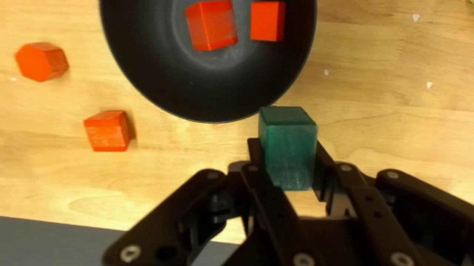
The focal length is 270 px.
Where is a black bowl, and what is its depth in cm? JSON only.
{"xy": [211, 91], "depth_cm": 28.3}
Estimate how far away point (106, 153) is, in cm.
34.8
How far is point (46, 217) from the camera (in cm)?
40.2
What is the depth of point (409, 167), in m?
0.319
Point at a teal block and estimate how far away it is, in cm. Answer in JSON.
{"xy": [289, 149], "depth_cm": 14.2}
